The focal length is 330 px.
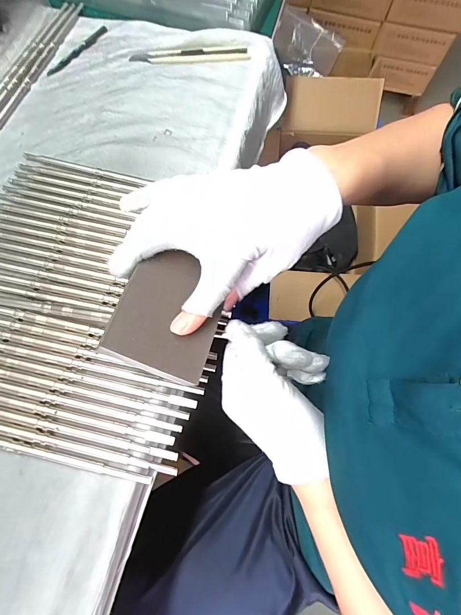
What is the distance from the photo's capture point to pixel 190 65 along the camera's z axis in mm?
404

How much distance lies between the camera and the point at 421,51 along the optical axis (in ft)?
3.878

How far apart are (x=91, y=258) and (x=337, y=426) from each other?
0.253m

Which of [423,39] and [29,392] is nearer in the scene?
[29,392]

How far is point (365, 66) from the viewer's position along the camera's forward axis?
2.922ft

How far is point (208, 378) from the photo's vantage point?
0.269 m

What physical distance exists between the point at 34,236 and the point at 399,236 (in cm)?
31.9

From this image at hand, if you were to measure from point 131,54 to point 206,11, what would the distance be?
0.367ft

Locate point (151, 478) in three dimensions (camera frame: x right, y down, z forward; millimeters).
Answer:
(-59, 128, 243)

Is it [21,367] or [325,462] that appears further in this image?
[21,367]

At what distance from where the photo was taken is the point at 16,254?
0.308 meters

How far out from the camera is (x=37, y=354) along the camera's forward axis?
0.898 ft

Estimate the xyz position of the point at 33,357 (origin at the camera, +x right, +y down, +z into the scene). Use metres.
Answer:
(-0.164, 0.042, 0.272)

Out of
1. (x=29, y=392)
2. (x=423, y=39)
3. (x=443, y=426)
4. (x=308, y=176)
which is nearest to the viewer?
(x=443, y=426)

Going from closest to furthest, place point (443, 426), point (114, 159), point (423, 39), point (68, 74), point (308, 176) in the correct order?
point (443, 426) → point (308, 176) → point (114, 159) → point (68, 74) → point (423, 39)

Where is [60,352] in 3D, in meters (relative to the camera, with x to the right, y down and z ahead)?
(-0.143, 0.038, 0.274)

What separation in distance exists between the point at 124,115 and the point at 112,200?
123 mm

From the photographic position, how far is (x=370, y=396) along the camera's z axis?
196 mm

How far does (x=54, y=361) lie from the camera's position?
0.891ft

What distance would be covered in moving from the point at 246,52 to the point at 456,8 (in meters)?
1.098

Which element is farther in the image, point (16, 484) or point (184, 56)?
point (184, 56)

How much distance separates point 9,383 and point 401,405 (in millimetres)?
285

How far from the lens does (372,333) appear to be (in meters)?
0.203
